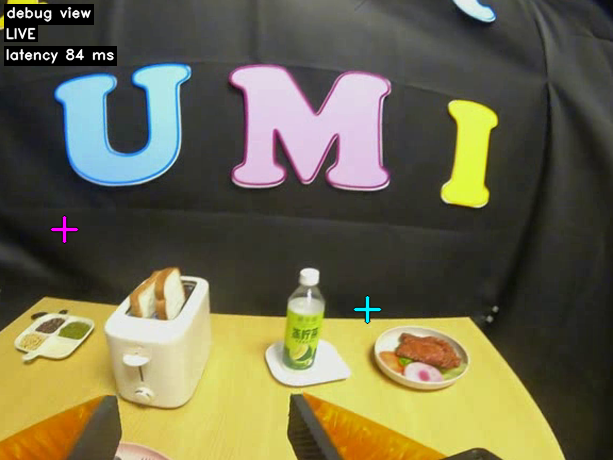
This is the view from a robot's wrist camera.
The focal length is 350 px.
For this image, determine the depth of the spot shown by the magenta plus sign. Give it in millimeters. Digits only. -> 739
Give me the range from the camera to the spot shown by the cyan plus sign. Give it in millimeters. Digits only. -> 897
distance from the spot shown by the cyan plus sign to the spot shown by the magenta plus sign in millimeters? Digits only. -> 834
